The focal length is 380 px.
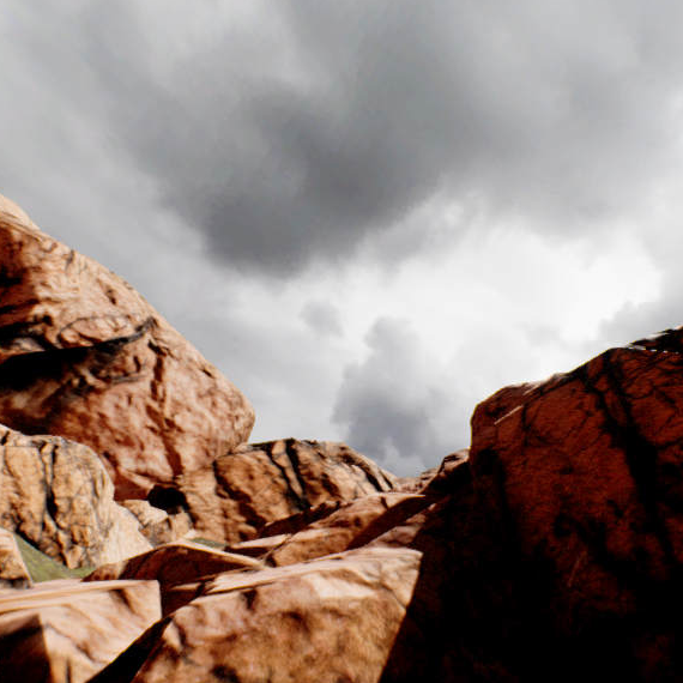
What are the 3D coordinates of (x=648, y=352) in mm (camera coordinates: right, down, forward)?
(9847, 388, 12090)

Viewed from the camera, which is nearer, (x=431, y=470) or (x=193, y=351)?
(x=193, y=351)

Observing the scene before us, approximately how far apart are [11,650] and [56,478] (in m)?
13.1

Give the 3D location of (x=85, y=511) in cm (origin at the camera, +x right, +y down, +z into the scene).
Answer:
(-1199, 799, 1803)

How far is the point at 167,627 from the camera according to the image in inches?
253

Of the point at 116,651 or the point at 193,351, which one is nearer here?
the point at 116,651

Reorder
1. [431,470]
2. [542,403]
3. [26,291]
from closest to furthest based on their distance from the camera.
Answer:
[542,403], [26,291], [431,470]

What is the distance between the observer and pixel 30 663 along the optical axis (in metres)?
6.76

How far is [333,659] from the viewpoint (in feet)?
19.5

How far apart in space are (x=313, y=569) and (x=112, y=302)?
101 ft

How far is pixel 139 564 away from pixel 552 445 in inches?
570

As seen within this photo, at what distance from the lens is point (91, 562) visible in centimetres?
1726

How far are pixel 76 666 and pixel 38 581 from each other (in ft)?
30.2

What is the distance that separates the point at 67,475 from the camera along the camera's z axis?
60.5ft

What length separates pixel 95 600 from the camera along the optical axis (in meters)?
8.92

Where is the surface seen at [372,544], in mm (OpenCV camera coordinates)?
(869, 5781, 10725)

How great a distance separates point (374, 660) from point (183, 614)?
10.7ft

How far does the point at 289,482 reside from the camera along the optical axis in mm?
34207

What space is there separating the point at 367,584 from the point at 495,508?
5.89 m

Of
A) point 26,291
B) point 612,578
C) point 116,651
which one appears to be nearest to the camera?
point 116,651

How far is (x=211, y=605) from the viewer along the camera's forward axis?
251 inches

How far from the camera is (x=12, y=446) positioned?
689 inches

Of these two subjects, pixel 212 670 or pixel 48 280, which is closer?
pixel 212 670
